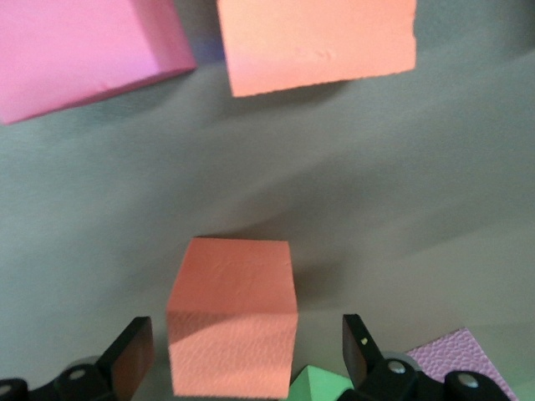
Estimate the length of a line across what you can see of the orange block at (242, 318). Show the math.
Actual size ≈ 5.8 cm
Edges: (166, 316), (296, 320)
Apparent size = √((296 − 166)² + (320 − 316)²) = 130 px
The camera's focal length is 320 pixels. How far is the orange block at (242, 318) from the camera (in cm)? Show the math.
Depth = focal length × actual size ÷ apparent size = 320 × 5.8 ÷ 130 = 14.3 cm
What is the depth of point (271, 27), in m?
0.10
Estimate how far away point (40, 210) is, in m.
0.19
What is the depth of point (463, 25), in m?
0.15
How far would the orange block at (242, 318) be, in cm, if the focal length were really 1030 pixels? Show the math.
Depth = focal length × actual size ÷ apparent size = 1030 × 5.8 ÷ 130 = 46.0 cm
